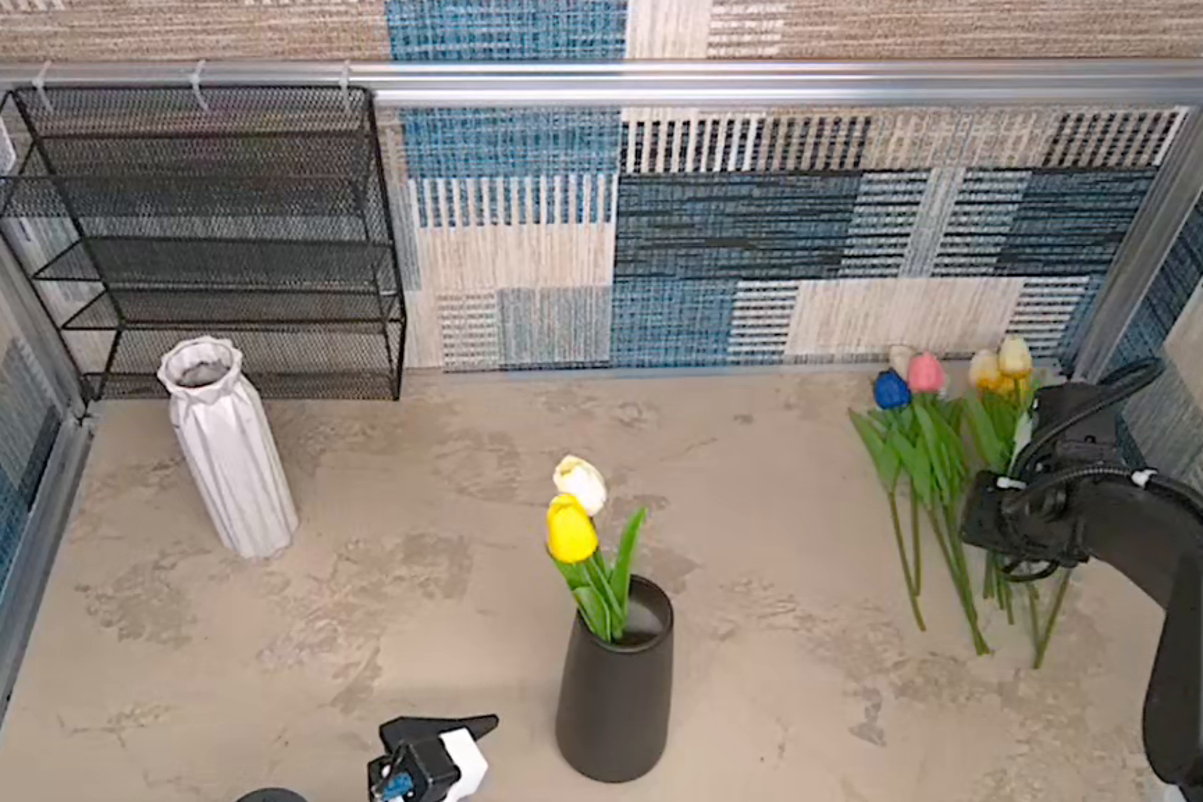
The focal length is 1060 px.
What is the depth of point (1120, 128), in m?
1.055
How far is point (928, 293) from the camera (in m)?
1.218
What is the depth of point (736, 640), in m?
1.018
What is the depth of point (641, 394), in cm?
122.9
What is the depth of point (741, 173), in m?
1.091
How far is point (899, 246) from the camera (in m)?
1.175
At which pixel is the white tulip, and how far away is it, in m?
(611, 590), 0.782 m
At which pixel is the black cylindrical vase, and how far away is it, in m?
(611, 709), 0.913 m
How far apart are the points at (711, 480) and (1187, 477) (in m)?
0.493
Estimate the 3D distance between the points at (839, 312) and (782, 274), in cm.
9.5
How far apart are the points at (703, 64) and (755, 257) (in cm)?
25.2
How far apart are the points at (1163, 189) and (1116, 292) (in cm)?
13.0
